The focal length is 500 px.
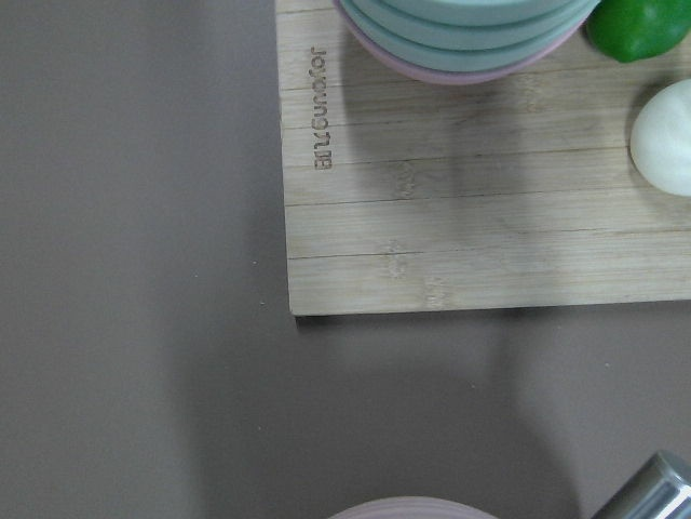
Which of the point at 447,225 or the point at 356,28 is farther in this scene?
the point at 447,225

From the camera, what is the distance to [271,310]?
1.003ft

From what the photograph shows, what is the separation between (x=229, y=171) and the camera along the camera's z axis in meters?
0.306

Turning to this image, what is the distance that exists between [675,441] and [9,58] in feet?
1.538

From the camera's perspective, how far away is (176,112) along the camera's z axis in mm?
309

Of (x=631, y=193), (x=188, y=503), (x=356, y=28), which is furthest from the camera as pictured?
(x=188, y=503)

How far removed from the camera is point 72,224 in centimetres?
31.6

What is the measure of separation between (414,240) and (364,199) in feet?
0.122

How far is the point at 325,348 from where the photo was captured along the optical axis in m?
0.303

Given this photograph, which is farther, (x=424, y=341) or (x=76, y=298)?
(x=76, y=298)

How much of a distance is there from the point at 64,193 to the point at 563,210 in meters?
0.303

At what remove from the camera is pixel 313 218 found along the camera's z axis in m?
0.291

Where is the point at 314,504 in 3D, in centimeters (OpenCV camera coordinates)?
(-2.0, 15.1, 30.6)

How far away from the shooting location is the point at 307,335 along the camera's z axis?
0.997 feet

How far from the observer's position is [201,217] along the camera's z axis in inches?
12.15

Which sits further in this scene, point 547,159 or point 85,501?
point 85,501

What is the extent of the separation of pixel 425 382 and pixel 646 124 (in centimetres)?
18.4

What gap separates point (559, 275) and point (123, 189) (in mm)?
267

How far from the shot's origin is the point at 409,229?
0.287m

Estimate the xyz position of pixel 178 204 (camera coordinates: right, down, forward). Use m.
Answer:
(-0.104, -0.033, 0.310)

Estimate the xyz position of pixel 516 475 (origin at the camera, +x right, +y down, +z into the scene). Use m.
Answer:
(0.100, 0.128, 0.295)

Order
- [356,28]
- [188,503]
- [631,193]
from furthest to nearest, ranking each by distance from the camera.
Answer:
1. [188,503]
2. [631,193]
3. [356,28]

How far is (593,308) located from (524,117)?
0.383 ft
